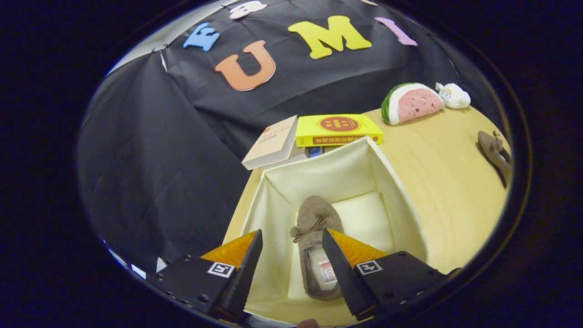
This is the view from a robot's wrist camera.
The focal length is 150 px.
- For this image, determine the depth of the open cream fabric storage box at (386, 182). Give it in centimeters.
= 16.7
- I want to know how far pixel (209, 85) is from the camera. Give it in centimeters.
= 62.3
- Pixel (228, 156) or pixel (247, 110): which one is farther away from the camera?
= pixel (228, 156)
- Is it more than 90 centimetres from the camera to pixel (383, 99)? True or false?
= False.
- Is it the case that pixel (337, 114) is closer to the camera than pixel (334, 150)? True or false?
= False.
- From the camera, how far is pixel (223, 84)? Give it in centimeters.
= 63.5
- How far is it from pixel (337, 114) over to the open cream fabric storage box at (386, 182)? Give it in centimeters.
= 65.2
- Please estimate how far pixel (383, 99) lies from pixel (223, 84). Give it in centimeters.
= 89.3
